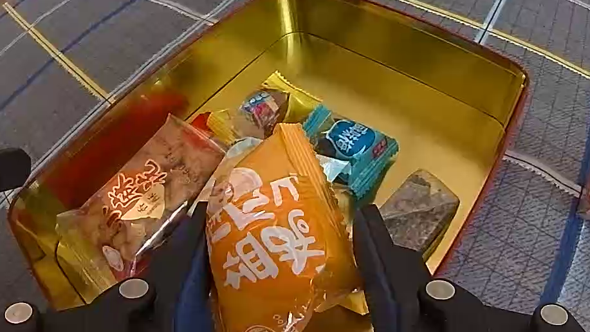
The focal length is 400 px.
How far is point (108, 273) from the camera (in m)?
0.164
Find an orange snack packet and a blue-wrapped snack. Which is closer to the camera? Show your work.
Orange snack packet: pixel (281, 257), depth ~ 9.6 cm
Blue-wrapped snack: pixel (341, 138), depth ~ 19.4 cm
Depths: 9.6 < 19.4
Closer to the camera: orange snack packet
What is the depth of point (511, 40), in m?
0.267
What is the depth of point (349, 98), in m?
0.250
